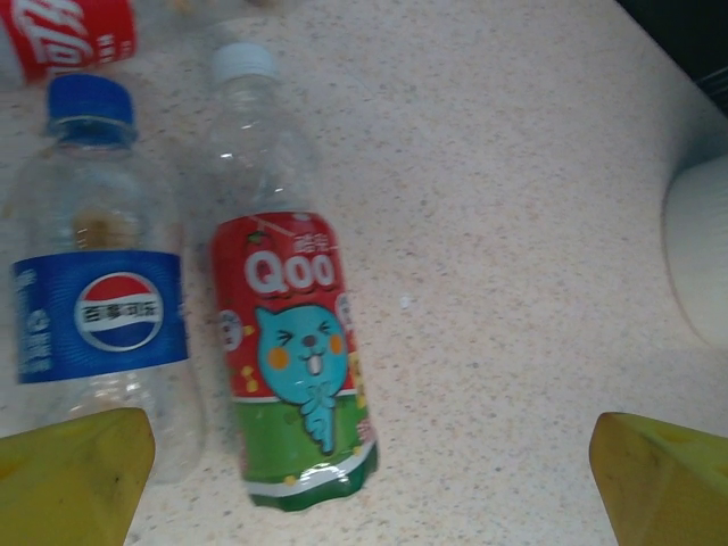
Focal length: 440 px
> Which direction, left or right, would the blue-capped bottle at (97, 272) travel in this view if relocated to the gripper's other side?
Right.
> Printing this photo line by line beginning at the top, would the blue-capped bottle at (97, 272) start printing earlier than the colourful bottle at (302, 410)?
Yes.
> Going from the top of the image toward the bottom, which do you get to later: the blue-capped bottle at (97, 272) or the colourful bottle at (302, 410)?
The colourful bottle.
